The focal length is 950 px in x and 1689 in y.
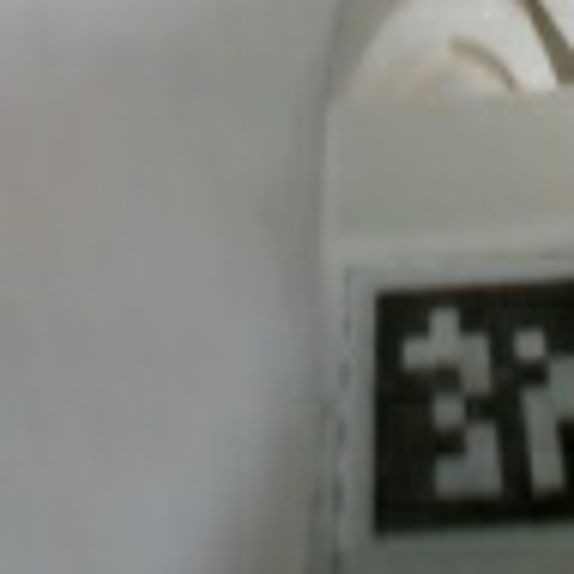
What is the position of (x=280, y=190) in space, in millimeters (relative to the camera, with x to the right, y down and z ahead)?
(-1, -9, 156)

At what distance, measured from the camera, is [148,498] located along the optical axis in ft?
0.559

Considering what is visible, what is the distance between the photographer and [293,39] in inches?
5.93

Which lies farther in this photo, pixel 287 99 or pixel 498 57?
pixel 287 99

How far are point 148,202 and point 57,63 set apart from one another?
18 millimetres

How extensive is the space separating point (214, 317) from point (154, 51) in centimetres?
2.7

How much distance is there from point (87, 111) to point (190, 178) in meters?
0.016

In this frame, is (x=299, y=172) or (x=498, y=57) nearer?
(x=498, y=57)

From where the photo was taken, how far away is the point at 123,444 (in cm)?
16.9

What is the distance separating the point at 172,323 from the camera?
0.535ft

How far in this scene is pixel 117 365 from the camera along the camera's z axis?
0.542ft

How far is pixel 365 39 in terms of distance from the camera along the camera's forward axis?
0.129m

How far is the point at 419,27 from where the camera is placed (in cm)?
12.3

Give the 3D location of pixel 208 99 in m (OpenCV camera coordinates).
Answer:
(-0.012, -0.017, 0.154)

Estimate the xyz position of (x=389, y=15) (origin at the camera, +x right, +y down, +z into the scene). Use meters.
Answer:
(0.013, -0.020, 0.124)

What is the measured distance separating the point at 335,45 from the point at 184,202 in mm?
29

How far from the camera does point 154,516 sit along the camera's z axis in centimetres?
17.1

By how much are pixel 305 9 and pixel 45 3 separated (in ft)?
0.128

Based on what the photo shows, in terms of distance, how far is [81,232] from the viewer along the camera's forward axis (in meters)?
0.161
